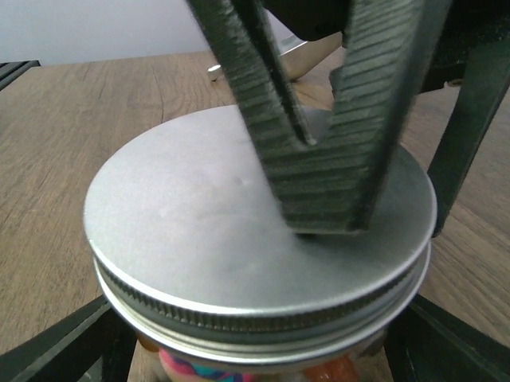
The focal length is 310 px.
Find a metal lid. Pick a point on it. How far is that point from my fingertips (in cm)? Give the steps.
Where the fingertips would meet: pixel (258, 303), depth ≈ 9.5 cm
Metal lid: pixel (202, 266), depth ≈ 5.4 cm
Ahead = object depth − fingertip depth = 5.4 − 9.5 = -4.1 cm
Right of the fingertips ≈ -1.0 cm
Down from the fingertips ≈ -2.1 cm
Total distance = √(ahead² + right² + down²) = √((-4.1)² + (-1.0)² + (-2.1)²) = 4.7 cm
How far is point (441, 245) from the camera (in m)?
0.14
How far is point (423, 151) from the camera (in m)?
0.21
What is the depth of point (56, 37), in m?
0.49
